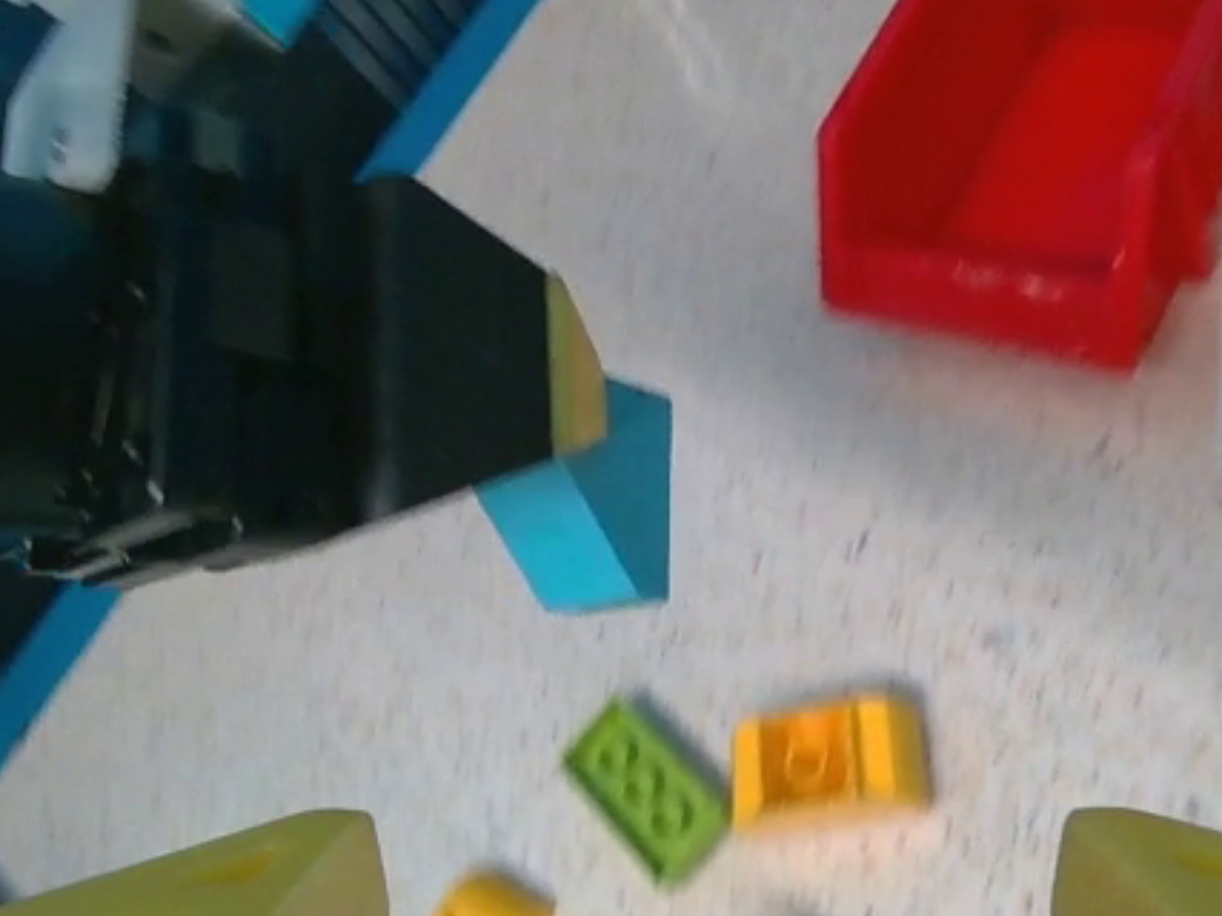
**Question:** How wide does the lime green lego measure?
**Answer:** About 3.4 centimeters.

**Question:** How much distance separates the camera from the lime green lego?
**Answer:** The camera is 37.7 centimeters from the lime green lego.

